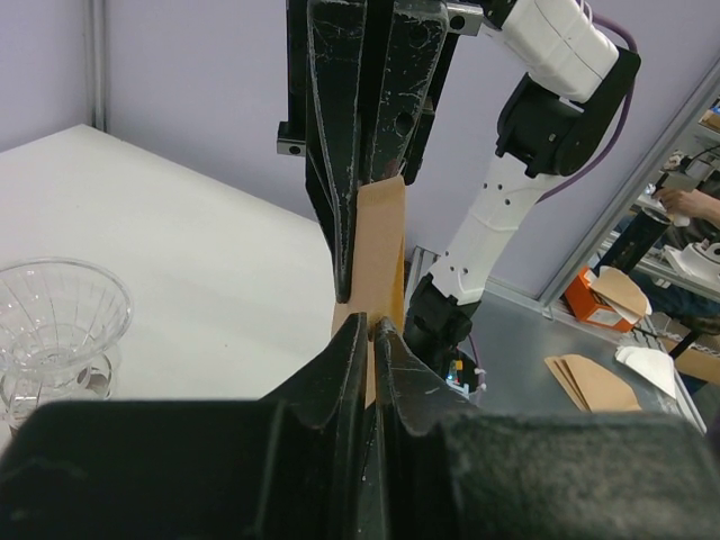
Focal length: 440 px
In the actual world, the spot at (92, 386) is how far from the spot at (173, 70)? No need to be exact. Don't use digits.
twenty-eight inches

In the actual world, the spot at (239, 222) is how far from the spot at (133, 261)? No need to be exact. Don't use digits.
eight inches

In the actual world, the spot at (251, 278) is how far from the spot at (3, 262)? No need to be exact. Don't use digits.
thirteen inches

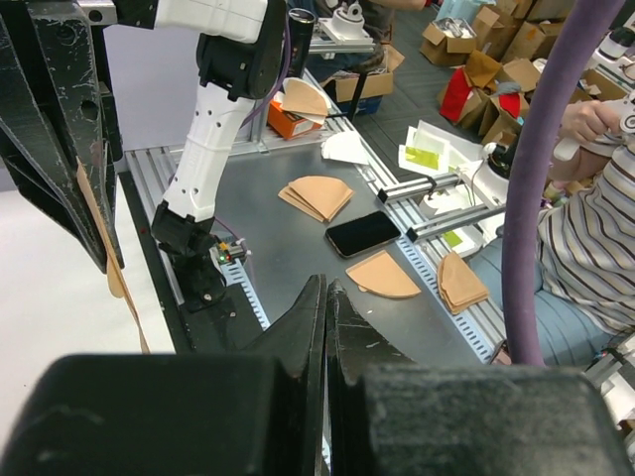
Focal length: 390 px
In the actual world, the spot at (270, 340) is how far from the spot at (616, 238)? No need to be exact. Don't use digits.
thirty-five inches

In the actual world, the spot at (565, 355) is how far from the spot at (116, 269)? No need to be exact. Don't use digits.
thirty-seven inches

In the actual world, the spot at (347, 106) is how far from the spot at (504, 46)? No need to be exact. Don't use digits.
eighty-three inches

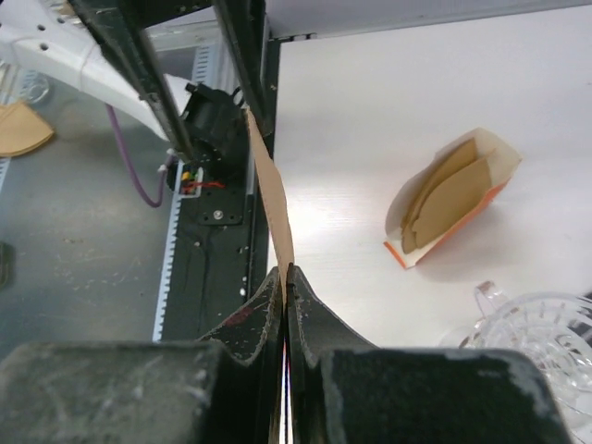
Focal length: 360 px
In the actual world, the spot at (64, 305) is how far from the spot at (47, 99)? No need to be exact. Don't use digits.
sixteen inches

In the actual world, the spot at (332, 194) is how far from the spot at (178, 330)? No need to be exact. Don't use digits.
eleven inches

In the actual world, the spot at (65, 376) is how far from the spot at (404, 197)? No need to be exact. Don't use digits.
seventeen inches

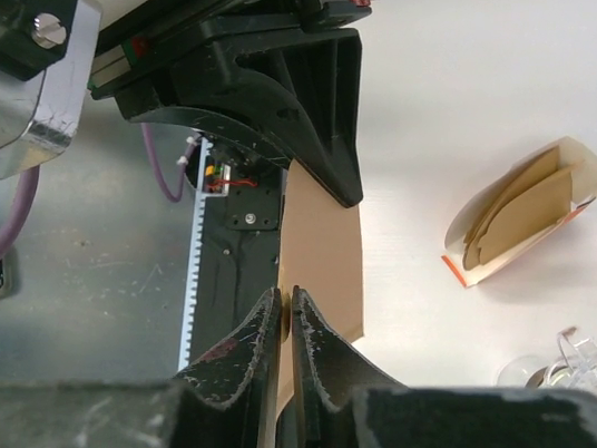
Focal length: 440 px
In the actual world, the spot at (568, 155) is how far from the spot at (384, 252)? No need to be exact. Don't use digits.
eight inches

In the actual world, the spot at (588, 7) is how far from the spot at (408, 59)? No need to be exact. Don't use digits.
nine inches

In the actual world, the spot at (19, 304) is how far from the spot at (529, 183)? No need to be exact. Don't use digits.
twenty-six inches

